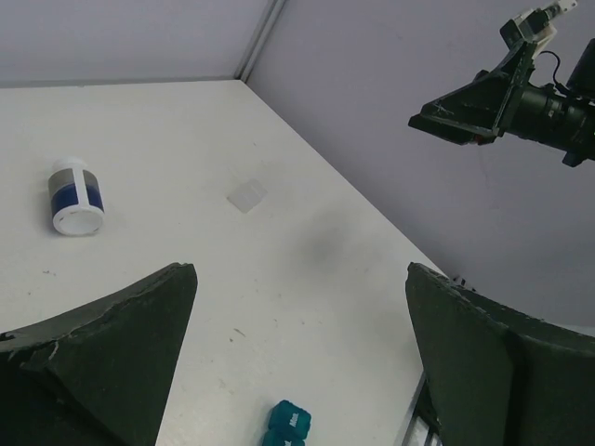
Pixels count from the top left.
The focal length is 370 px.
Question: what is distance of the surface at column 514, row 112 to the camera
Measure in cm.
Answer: 39.9 cm

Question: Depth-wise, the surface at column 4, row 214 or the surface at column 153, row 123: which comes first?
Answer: The surface at column 4, row 214

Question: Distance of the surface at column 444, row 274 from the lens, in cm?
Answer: 84.0 cm

